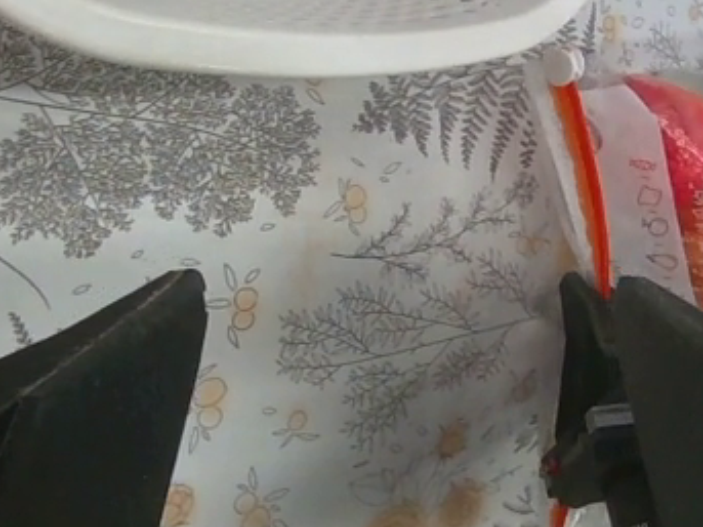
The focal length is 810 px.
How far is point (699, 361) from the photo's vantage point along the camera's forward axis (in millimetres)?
103

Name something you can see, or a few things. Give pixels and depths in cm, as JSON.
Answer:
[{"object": "bag", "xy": [697, 179], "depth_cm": 35.1}]

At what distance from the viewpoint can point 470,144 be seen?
0.360 metres

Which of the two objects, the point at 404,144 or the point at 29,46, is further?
the point at 404,144

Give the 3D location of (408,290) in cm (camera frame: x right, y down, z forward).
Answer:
(2.6, 1.1, 35.5)

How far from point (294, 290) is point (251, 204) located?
40 mm

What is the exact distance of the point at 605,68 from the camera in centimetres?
40.3

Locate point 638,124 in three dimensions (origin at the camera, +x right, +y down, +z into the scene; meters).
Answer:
(0.128, -0.062, 0.346)

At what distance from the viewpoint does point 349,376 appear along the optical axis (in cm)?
34.6

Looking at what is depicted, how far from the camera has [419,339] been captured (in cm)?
36.3

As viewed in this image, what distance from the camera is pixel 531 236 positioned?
1.294 feet

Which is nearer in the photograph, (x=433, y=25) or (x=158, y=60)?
(x=158, y=60)

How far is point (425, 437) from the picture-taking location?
0.377 metres

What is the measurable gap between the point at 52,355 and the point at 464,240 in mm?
280

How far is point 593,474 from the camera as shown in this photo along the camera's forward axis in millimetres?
276

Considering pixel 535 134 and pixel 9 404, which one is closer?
pixel 9 404

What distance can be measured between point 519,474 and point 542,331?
7.6 cm

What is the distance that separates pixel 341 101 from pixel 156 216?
86mm
